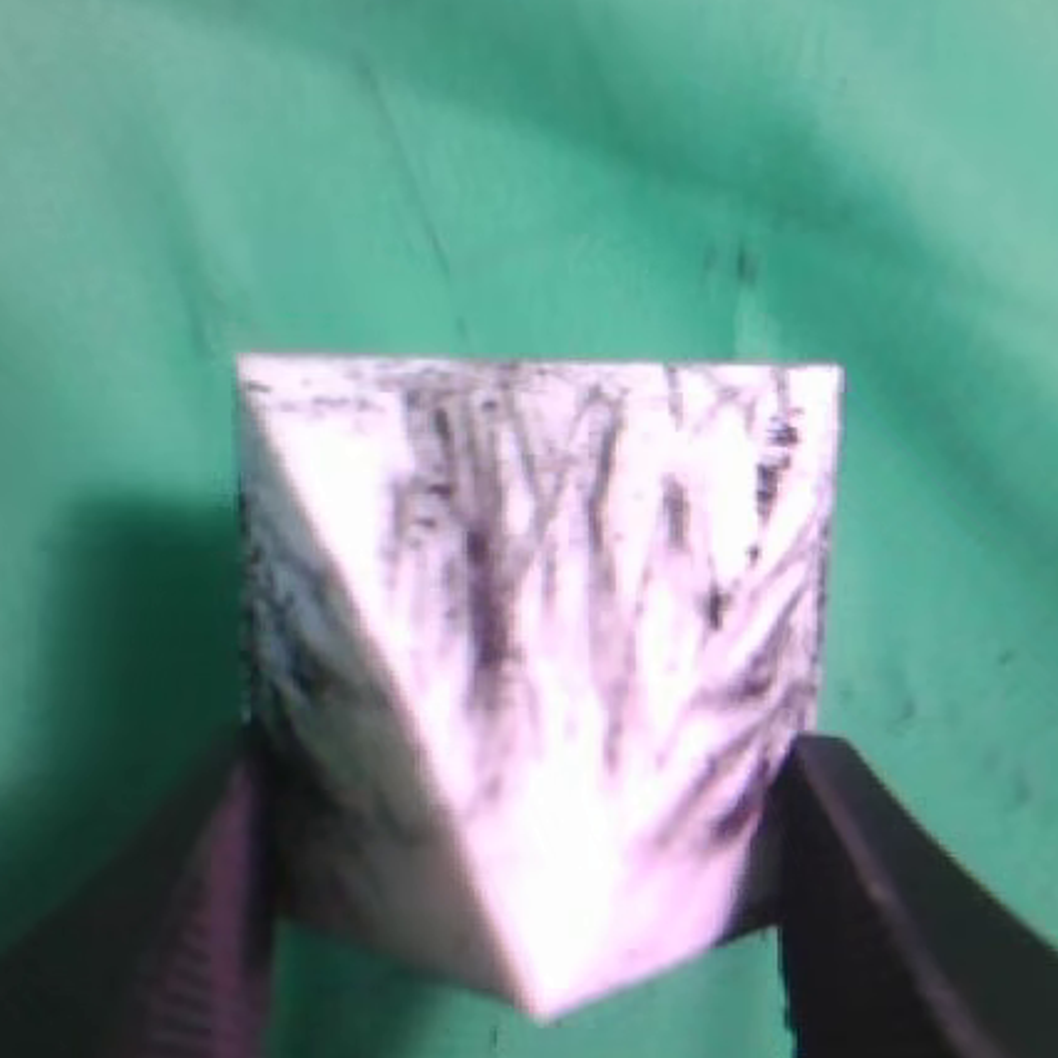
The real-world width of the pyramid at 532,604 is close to 54 millimeters.
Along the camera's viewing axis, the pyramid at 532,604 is 100 millimeters out.
